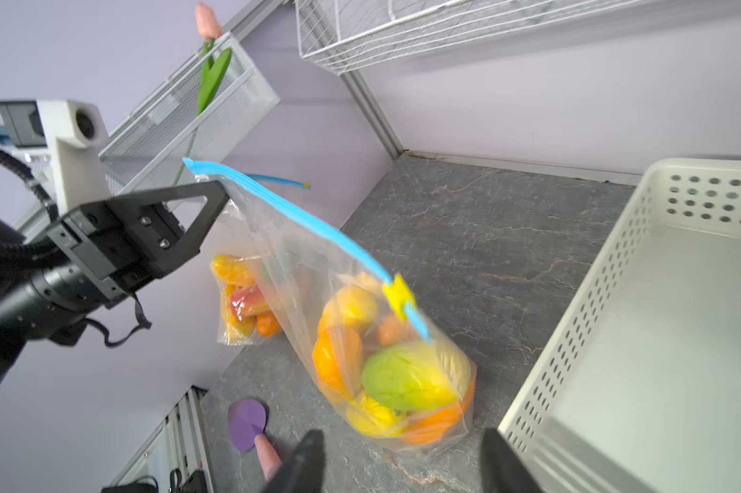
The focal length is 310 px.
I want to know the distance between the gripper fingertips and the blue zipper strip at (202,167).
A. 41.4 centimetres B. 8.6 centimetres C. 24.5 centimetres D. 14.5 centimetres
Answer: C
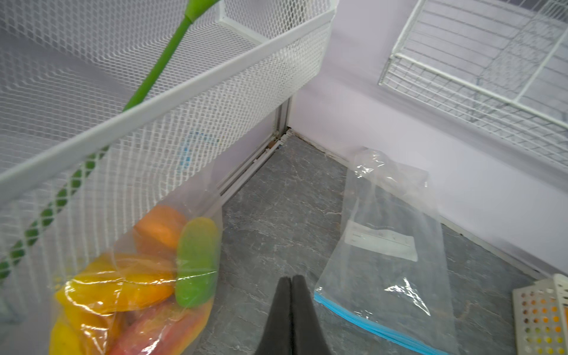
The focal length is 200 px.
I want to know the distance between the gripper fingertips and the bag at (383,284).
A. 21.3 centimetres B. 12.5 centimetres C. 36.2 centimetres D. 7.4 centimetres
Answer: C
